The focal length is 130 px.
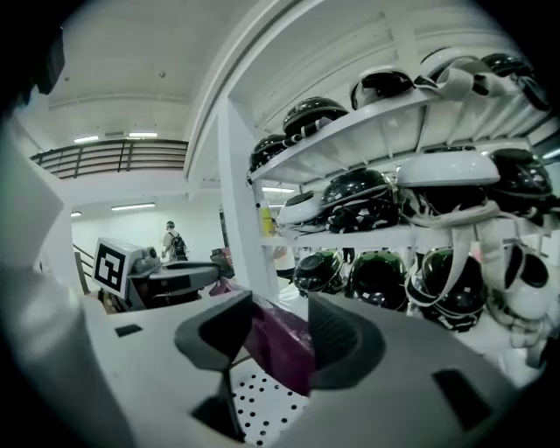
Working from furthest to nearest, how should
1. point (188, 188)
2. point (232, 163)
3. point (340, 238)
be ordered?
point (188, 188), point (232, 163), point (340, 238)

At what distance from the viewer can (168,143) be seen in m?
2.313

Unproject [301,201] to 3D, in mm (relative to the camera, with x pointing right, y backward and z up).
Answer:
(107, -660, 124)

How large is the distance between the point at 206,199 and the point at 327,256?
13.874ft

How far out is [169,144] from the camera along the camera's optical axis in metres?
2.332

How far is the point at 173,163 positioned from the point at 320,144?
3498 mm

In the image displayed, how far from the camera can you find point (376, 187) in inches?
15.09

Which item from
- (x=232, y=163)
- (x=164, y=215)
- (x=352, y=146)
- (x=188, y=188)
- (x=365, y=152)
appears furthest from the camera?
(x=164, y=215)

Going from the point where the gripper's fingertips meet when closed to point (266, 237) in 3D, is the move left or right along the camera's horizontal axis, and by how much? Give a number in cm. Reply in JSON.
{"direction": "left", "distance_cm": 7.8}

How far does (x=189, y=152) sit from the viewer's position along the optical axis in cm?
180.2

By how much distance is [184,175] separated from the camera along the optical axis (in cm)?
254.7

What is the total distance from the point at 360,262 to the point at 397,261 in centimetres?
19.6

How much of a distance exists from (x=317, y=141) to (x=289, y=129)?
145 millimetres

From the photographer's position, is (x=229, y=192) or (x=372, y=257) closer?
(x=372, y=257)

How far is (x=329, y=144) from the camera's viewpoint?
54.3cm

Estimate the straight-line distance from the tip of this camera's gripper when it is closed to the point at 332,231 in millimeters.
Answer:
455

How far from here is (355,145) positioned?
0.559 m

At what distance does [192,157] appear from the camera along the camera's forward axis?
191.5cm

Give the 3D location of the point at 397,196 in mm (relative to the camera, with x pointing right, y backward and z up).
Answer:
(452, -405, 114)

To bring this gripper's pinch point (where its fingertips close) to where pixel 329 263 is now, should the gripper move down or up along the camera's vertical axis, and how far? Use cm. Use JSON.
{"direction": "down", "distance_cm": 20.1}

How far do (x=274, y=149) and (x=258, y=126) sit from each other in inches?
51.17

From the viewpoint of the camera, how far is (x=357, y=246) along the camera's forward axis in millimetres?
413

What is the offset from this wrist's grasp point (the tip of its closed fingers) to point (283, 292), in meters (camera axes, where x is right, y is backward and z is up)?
(0.033, -0.807, -0.440)

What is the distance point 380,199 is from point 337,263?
58.6 centimetres

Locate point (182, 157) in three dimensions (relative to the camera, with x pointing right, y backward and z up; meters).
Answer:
(-2.380, -2.561, 1.677)

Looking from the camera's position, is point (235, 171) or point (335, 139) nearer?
point (335, 139)

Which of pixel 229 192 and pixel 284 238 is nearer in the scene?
pixel 284 238
